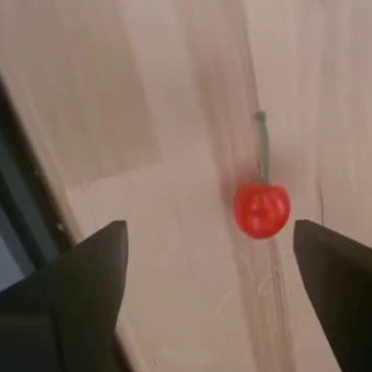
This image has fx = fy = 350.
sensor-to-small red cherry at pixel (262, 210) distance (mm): 156
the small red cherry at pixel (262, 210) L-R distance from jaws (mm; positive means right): +25
